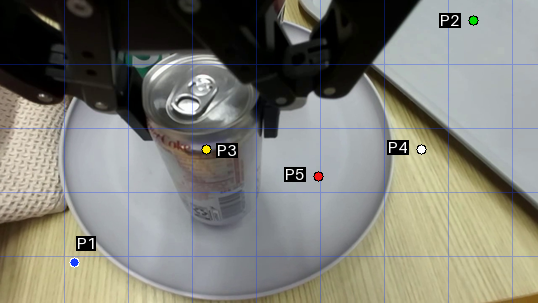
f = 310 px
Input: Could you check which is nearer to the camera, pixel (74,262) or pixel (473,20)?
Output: Pixel (74,262)
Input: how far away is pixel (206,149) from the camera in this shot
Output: Approx. 0.134 m
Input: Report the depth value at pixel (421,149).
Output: Approx. 0.273 m
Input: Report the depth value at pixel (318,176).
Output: Approx. 0.251 m
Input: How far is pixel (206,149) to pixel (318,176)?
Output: Approx. 0.137 m
